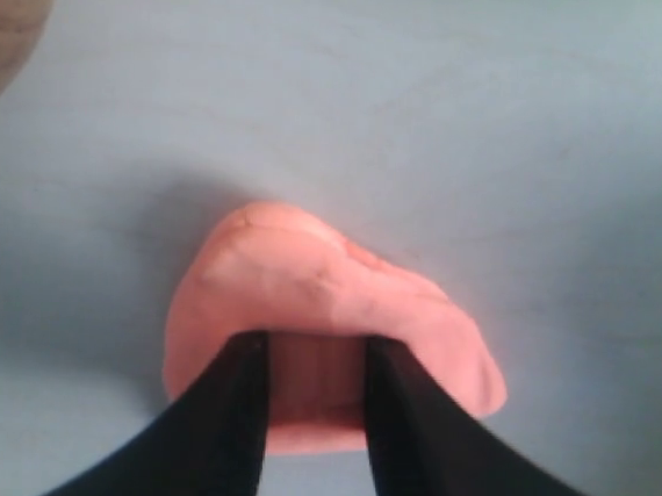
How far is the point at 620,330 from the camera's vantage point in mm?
122

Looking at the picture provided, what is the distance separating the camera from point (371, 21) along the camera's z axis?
0.10 metres

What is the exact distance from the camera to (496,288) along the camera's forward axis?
0.390 ft

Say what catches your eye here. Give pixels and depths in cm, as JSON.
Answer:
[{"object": "clay", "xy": [295, 271], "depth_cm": 10.4}]

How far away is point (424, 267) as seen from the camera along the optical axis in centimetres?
11.7

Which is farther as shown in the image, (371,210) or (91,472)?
(371,210)

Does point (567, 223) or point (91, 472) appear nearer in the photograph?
point (91, 472)

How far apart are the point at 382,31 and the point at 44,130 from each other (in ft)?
0.22

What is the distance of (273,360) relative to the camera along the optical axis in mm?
114

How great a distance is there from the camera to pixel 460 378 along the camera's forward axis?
0.380 feet

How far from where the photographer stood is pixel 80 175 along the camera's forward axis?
0.364 feet

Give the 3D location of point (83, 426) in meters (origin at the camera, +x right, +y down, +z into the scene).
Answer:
(-0.056, 0.040, 0.131)

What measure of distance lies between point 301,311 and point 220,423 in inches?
1.23

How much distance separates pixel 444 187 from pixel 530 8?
3.5 cm

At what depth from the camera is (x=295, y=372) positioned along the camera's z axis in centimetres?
11.4

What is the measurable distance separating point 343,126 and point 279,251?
27mm

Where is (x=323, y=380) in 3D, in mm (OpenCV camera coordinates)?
(-2, 26, 115)
